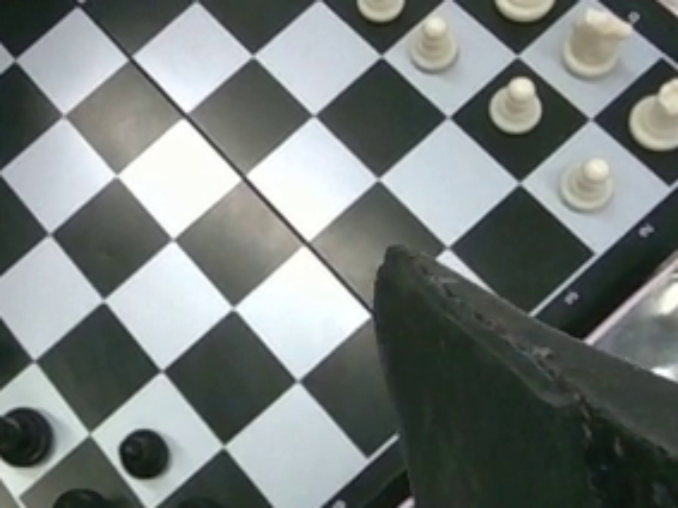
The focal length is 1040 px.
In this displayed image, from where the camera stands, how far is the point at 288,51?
0.37 meters

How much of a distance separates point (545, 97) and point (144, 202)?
0.452 ft

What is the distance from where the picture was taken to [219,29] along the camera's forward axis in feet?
1.22

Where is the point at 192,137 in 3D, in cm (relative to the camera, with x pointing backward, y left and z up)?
(-36.3, 5.2, 4.1)

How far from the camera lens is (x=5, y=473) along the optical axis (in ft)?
1.11

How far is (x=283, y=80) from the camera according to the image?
36.6 centimetres

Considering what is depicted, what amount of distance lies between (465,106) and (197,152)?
9.1cm

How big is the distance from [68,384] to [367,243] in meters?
0.11

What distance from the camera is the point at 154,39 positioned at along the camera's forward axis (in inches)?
14.64

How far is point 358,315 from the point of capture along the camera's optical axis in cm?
34.7

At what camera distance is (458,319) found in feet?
0.40

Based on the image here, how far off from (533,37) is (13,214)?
0.19 m

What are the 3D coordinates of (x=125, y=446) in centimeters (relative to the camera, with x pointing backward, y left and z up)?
(-33.5, 6.9, -6.2)

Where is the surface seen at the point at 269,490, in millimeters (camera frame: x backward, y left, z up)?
(-336, 23, -73)

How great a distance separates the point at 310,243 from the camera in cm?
35.3

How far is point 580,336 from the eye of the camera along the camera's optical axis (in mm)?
345
